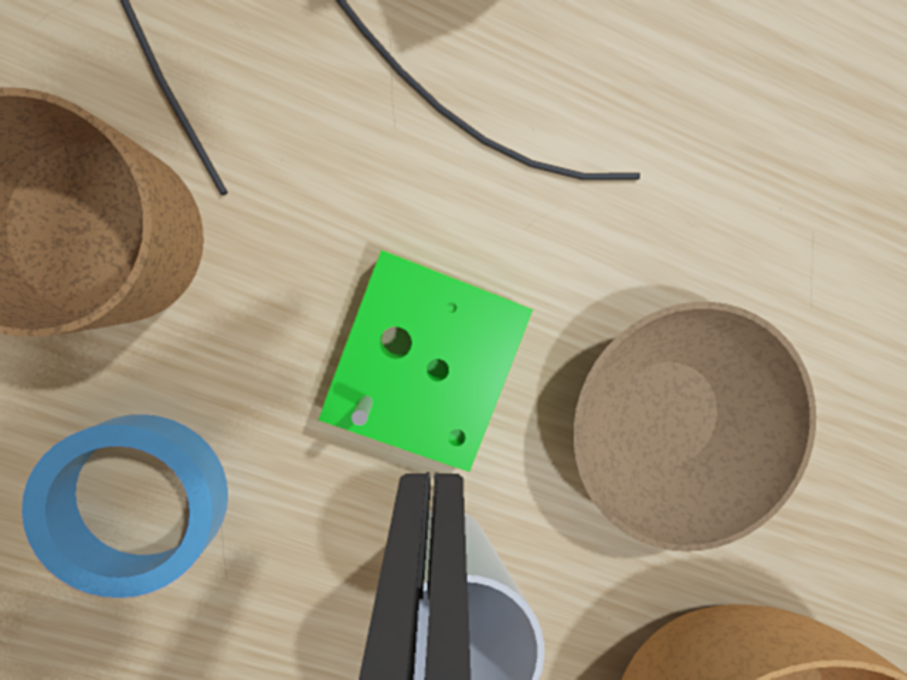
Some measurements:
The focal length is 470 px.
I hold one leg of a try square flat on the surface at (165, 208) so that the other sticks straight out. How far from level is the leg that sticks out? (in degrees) 2 degrees
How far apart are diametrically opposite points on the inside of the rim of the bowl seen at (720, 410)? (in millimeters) 140 mm
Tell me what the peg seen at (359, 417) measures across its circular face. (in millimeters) 7 mm
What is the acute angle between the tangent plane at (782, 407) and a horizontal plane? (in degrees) 48 degrees
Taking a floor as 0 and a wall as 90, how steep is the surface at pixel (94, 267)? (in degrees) 0 degrees
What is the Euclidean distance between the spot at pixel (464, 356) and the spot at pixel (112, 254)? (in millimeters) 206 mm
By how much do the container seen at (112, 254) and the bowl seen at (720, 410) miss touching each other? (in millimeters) 228 mm
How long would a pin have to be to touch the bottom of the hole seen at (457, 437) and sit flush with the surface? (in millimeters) 8 mm
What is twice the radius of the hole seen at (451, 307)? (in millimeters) 6 mm
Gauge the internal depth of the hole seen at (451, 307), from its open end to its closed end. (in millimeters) 3 mm
